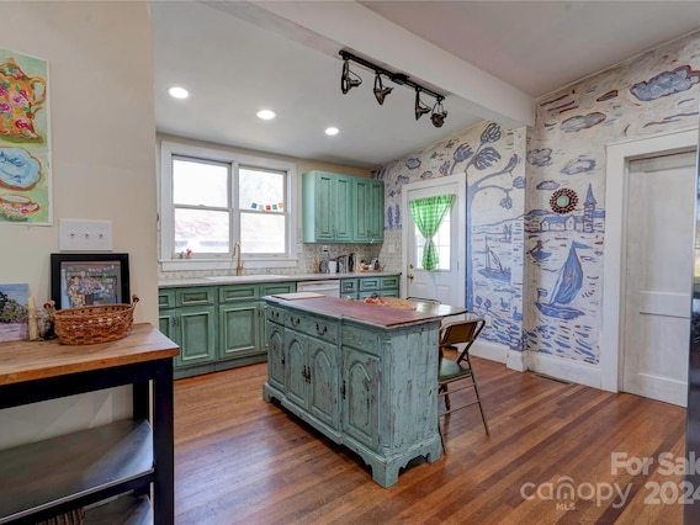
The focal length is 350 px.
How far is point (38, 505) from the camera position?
0.95m

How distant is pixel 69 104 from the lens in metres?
1.28

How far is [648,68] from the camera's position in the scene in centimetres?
296

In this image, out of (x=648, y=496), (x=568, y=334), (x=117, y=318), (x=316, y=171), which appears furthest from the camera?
(x=316, y=171)

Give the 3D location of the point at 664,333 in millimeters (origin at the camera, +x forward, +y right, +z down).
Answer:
(3020, 2698, 607)

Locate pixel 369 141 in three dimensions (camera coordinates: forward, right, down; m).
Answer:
(4.42, 0.24, -1.55)

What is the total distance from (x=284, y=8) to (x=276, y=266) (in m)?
3.17

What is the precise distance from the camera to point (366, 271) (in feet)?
17.3

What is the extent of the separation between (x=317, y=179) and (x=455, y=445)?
3.49 metres

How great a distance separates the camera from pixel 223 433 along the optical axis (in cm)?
238

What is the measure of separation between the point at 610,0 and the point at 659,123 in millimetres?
1169

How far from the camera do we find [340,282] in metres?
4.54

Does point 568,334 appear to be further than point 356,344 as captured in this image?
Yes

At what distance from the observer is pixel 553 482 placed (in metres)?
1.92

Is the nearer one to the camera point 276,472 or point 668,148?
point 276,472

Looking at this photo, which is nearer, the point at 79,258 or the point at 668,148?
the point at 79,258

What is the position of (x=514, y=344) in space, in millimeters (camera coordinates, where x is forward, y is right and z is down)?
(3753, 1764, 879)

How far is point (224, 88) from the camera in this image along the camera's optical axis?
9.74ft

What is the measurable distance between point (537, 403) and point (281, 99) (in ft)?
11.5

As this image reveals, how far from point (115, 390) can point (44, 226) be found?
683mm

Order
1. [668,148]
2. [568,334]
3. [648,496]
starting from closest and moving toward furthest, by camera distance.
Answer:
[648,496]
[668,148]
[568,334]

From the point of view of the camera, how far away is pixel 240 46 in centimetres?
249

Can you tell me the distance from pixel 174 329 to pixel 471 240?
342cm
